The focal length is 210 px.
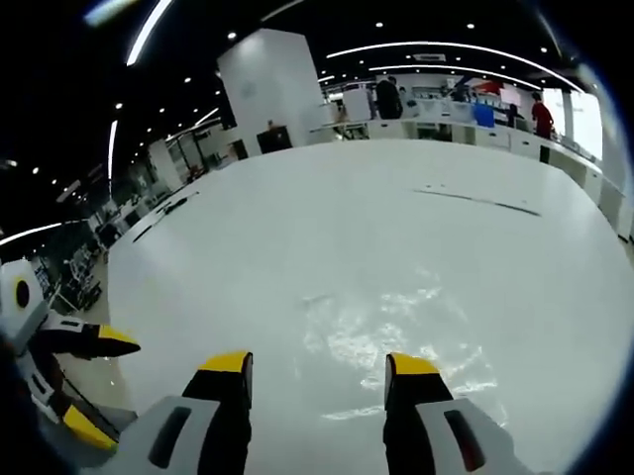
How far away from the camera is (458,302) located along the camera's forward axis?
0.180 m

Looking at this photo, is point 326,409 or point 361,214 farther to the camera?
point 361,214

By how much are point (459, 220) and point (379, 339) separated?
24.3 cm

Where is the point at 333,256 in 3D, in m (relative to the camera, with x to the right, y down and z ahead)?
(0.021, 0.007, 0.286)

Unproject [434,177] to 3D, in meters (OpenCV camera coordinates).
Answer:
(0.281, -0.180, 0.425)

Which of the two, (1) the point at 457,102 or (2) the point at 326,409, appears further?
(1) the point at 457,102

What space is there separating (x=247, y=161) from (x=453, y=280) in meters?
1.355

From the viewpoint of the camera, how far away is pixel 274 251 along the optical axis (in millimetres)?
328

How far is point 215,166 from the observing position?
453.5 centimetres

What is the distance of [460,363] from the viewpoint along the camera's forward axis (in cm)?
13.2

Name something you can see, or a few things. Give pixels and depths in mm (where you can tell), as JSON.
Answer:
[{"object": "clear zip bag", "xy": [396, 331]}, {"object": "white bench", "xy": [296, 228], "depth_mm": 371}]

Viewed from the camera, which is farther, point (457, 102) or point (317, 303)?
point (457, 102)

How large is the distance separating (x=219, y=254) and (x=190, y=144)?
18.505 feet

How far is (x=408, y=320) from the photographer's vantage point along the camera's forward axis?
0.604 ft

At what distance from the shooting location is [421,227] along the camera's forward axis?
29.1 cm

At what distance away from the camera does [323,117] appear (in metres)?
2.090

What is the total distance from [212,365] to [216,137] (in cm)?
581.4

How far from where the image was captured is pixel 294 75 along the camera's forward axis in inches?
77.01
